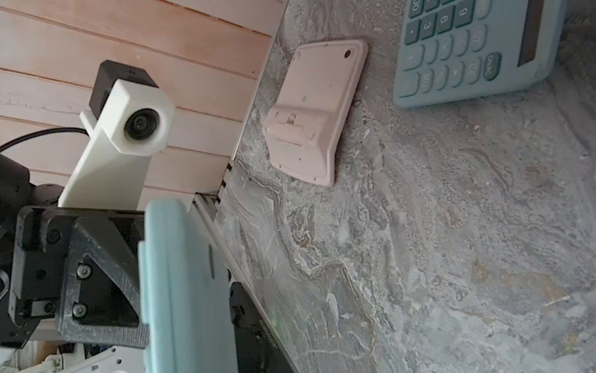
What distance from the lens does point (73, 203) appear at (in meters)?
0.212

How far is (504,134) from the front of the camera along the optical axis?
0.355m

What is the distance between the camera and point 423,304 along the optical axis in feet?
1.267

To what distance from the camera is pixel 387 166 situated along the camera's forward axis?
43.5 centimetres

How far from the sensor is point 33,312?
0.205 metres

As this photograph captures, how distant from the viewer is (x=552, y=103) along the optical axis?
1.095 feet

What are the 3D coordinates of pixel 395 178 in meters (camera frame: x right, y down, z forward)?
(0.082, -0.006, 0.425)

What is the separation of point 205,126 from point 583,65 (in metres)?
0.481

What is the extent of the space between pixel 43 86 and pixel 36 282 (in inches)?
16.87

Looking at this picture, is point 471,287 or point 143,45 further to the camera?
point 143,45

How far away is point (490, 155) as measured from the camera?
1.183 ft

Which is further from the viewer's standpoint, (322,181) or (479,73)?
(322,181)

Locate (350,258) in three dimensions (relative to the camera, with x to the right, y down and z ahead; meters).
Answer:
(0.047, 0.068, 0.456)

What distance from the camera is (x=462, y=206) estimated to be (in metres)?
0.371

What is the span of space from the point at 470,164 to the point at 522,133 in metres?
0.039

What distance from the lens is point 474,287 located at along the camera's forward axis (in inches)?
14.02

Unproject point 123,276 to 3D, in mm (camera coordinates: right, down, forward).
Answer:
(-85, 41, 195)

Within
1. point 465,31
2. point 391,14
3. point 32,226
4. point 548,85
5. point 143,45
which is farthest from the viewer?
point 143,45

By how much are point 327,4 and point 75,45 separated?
0.328 metres

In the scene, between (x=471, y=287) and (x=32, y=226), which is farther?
(x=471, y=287)

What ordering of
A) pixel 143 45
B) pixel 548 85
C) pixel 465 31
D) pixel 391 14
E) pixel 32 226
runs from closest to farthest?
pixel 32 226 < pixel 548 85 < pixel 465 31 < pixel 391 14 < pixel 143 45

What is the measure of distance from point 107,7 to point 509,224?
50.7 cm

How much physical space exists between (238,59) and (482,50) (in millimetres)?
393
